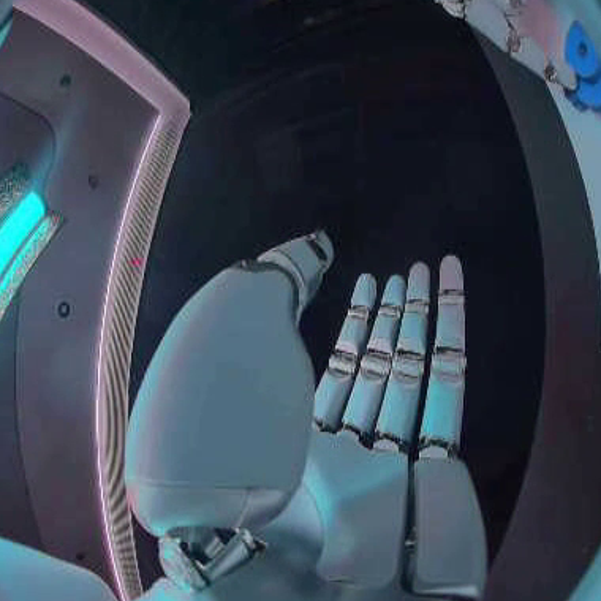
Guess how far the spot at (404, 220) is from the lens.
0.534 m.
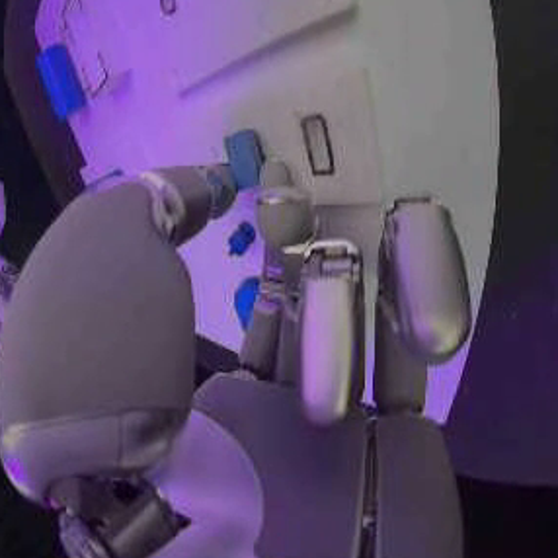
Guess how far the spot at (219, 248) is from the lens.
0.209 m.
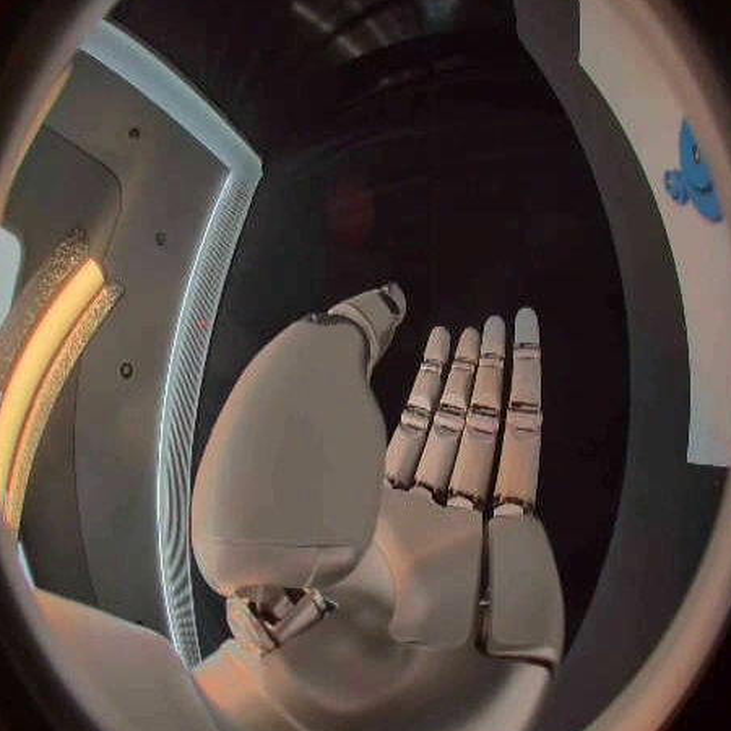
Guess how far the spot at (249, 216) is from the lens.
1.201 m.
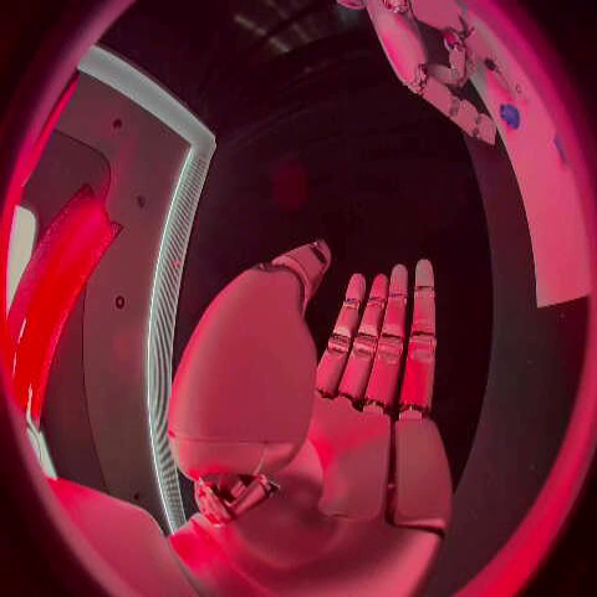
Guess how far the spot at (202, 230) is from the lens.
1.101 m.
